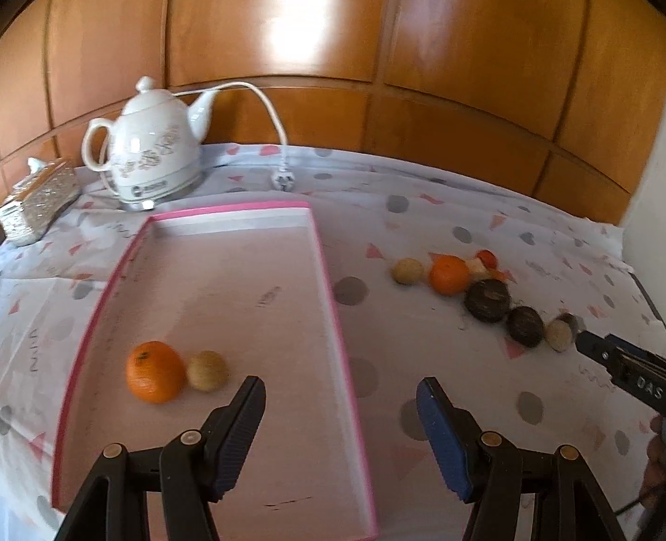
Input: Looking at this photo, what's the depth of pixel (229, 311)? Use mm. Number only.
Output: 216
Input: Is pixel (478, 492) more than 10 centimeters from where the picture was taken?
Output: No.
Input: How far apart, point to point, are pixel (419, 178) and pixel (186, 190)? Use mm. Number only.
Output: 395
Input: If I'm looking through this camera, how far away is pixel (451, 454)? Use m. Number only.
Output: 0.067
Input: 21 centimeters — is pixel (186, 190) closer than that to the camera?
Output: No.
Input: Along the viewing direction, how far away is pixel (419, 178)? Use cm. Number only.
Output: 48.8
